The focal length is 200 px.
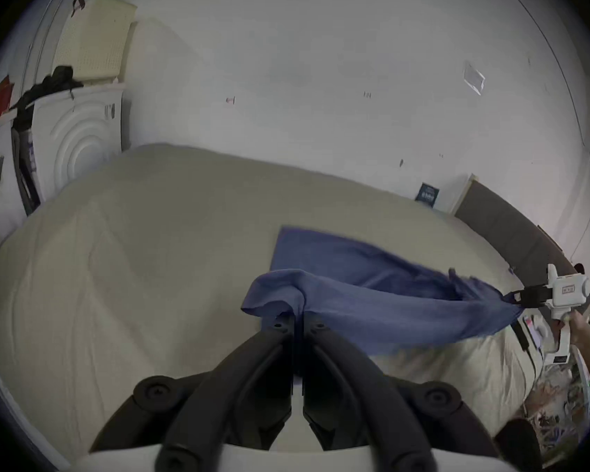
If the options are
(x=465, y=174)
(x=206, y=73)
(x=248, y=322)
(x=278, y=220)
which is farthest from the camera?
(x=465, y=174)

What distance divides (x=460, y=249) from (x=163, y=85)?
1605 mm

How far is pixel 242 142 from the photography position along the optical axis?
0.902 m

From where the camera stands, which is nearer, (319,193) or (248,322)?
(248,322)

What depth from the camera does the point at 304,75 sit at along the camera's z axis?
72.2 centimetres

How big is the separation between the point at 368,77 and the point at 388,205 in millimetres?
653

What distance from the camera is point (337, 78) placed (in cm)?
73.1

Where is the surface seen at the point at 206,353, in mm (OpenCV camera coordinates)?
(-111, 146, 203)

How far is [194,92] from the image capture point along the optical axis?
0.724 metres

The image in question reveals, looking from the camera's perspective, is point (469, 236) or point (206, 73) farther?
point (469, 236)

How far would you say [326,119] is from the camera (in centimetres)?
85.2

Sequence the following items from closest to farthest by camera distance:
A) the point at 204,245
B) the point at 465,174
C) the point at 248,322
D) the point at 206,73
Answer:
the point at 248,322, the point at 204,245, the point at 206,73, the point at 465,174

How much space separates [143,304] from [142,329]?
0.040m

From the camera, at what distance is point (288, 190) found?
64.8cm

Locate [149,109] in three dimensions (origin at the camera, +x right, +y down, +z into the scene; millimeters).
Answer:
(-789, -672, 728)

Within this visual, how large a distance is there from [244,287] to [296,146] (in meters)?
0.827

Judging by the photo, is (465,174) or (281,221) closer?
(281,221)

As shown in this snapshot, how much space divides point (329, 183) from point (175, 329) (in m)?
0.766

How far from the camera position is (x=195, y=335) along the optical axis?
21.6 centimetres

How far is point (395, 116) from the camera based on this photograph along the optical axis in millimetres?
833

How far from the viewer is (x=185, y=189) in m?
0.498

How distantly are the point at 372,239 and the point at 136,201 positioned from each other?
0.643 meters

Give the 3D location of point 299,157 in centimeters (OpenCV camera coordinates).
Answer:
(2.2, -40.3, 96.4)
